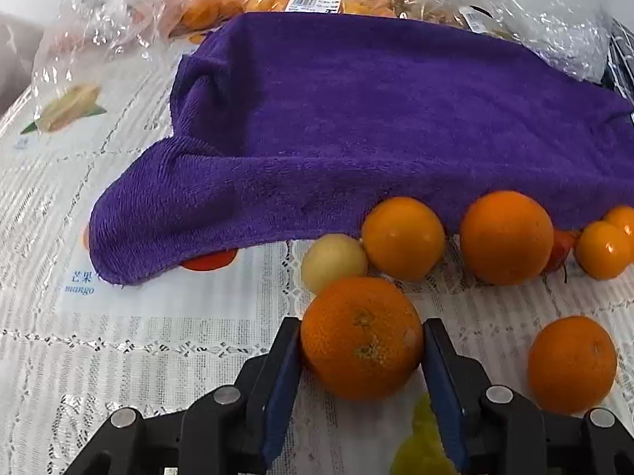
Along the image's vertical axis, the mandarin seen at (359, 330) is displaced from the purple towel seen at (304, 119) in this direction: down.
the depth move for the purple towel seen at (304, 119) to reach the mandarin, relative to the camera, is closer
